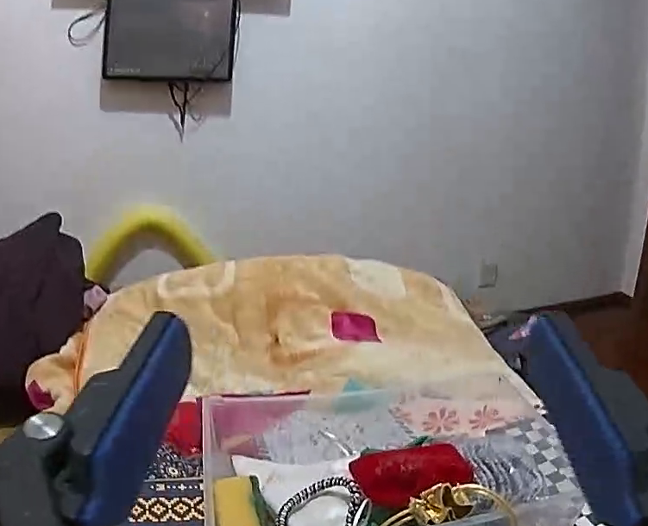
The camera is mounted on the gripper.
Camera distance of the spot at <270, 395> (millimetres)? It's about 770 millimetres away.
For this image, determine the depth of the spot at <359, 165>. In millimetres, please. 1778 millimetres or so.
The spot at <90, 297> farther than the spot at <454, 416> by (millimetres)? Around 532 millimetres, I think.
